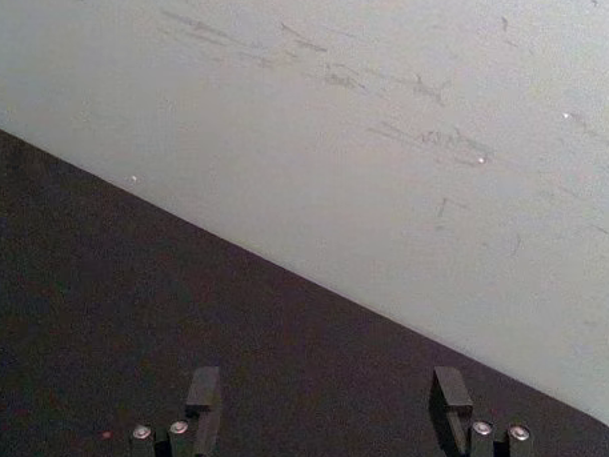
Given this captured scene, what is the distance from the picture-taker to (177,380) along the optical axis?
31.6 cm

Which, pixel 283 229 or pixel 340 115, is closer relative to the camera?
pixel 340 115

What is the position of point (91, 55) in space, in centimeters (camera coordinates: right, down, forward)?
(-17.9, -14.6, 43.5)

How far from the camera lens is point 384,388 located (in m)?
0.37

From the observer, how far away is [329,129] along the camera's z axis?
0.40 metres

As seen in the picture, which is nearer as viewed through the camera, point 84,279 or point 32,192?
point 84,279

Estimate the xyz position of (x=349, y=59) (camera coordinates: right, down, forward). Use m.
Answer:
(0.033, -0.124, 0.380)

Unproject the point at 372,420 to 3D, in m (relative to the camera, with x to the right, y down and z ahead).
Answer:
(0.045, 0.126, 0.348)

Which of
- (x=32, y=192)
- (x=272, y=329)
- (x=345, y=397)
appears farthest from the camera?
(x=32, y=192)

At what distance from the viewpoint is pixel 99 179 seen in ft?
1.51

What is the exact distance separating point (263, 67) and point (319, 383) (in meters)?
0.24

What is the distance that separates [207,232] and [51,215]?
0.404 feet

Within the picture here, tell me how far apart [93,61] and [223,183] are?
149 millimetres

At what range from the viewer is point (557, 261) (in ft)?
1.30

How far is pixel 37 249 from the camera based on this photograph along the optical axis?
1.203 ft

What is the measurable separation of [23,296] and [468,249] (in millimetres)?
317

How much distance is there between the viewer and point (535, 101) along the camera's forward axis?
0.36 m

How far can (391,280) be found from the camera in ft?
1.44

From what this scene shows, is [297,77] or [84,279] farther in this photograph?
[297,77]

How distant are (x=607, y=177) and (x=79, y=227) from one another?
38.7 centimetres

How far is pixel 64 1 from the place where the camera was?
16.70 inches

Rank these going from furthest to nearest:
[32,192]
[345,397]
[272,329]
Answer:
[32,192] > [272,329] > [345,397]

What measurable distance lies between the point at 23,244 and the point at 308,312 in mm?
212
